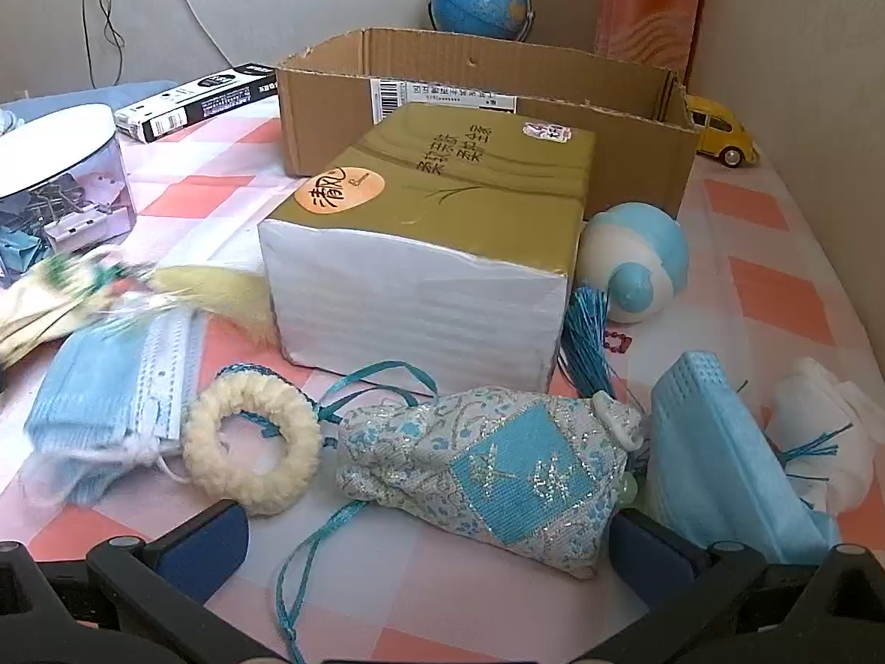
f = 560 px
Q1. The blue-white ball vs the white cloth, which is nearer the lens?
Options: the blue-white ball | the white cloth
A1. the white cloth

Q2. What's the camera depth reading for the black carton?
Options: 10 cm | 20 cm | 40 cm
A2. 40 cm

Q3. Which is at less depth: the yellow toy car or the gold tissue pack?
Options: the gold tissue pack | the yellow toy car
A3. the gold tissue pack

